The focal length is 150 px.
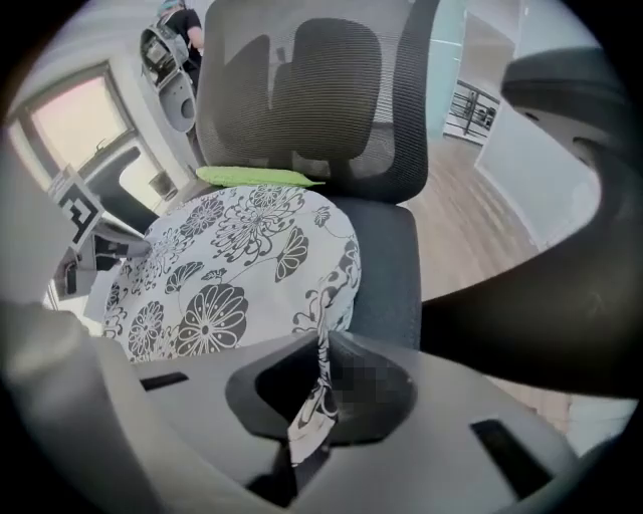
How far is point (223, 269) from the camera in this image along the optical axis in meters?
0.16

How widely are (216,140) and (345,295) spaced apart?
39.4 centimetres

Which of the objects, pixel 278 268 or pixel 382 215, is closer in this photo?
pixel 278 268

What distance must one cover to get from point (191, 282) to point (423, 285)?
73.6 centimetres

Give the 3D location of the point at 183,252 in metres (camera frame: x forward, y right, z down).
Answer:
(0.184, -0.215, -0.007)

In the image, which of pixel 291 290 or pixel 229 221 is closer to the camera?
pixel 291 290

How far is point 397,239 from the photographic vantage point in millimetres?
174

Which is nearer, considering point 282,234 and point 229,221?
point 282,234

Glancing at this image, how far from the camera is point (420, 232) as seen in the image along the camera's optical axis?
28.55 inches

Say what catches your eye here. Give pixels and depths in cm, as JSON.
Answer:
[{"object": "cushion", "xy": [230, 271], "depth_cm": 15.9}]

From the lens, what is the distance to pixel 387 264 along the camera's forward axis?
6.12 inches

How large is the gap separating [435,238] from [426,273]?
9.17 inches

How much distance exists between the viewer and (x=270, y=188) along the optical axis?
245mm

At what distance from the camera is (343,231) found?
14.9 centimetres

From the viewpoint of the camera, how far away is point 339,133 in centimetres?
18.7

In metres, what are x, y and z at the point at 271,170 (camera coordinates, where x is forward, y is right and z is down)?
(0.278, -0.107, -0.179)

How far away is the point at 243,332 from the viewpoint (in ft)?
0.38

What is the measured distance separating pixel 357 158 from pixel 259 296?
0.760ft
